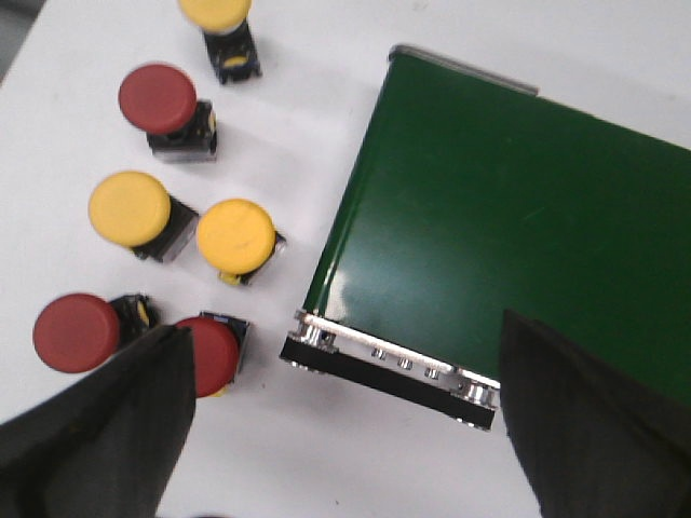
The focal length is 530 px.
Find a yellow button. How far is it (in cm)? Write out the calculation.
Location: (131, 202)
Endpoints: (93, 192), (165, 223)
Apparent span = √((165 - 93)² + (223 - 192)²) = 78 px
Real span ≈ 3.8 cm
Distance = focal length × real span / apparent span = 530 × 3.8 / 78 = 25.8 cm
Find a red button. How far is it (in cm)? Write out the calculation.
Location: (78, 326)
Endpoints: (76, 294), (76, 371)
Apparent span = 371 - 294 = 77 px
Real span ≈ 3.6 cm
Distance = focal length × real span / apparent span = 530 × 3.6 / 77 = 24.8 cm
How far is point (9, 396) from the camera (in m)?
0.312
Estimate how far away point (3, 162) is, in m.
0.333
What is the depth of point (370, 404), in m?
0.324
